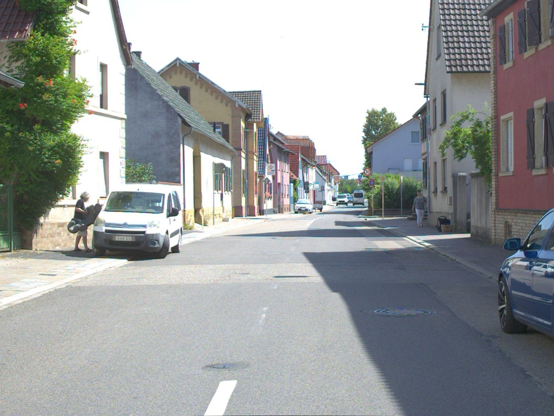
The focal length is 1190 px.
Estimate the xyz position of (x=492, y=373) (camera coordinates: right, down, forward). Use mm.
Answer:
(1790, 1363, 9865)

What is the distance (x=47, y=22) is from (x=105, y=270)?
9178 mm

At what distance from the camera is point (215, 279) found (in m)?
20.3

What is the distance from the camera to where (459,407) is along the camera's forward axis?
832cm

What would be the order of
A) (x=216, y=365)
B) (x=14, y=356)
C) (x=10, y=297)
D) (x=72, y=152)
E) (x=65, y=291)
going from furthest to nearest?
(x=72, y=152) → (x=65, y=291) → (x=10, y=297) → (x=14, y=356) → (x=216, y=365)

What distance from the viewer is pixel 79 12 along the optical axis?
100 ft

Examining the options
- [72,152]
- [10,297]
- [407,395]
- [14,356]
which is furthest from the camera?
[72,152]

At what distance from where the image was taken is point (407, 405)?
8.36 meters

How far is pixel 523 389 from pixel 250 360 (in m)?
2.54

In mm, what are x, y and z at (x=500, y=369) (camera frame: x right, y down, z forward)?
(1896, 1353, 10051)

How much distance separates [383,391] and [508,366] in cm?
166

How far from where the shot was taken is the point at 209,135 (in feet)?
188

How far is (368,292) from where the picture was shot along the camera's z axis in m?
17.6

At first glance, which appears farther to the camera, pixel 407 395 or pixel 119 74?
pixel 119 74

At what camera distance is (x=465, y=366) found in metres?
10.2

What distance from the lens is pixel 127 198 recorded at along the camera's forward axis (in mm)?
30270

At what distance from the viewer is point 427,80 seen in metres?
53.9

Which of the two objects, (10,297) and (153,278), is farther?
(153,278)

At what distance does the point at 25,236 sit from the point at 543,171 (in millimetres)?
12564

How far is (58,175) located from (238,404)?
22.4 m

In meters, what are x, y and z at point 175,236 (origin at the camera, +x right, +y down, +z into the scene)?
(-2.43, 0.68, 28.26)

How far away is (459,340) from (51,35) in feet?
64.7

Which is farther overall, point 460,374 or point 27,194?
point 27,194
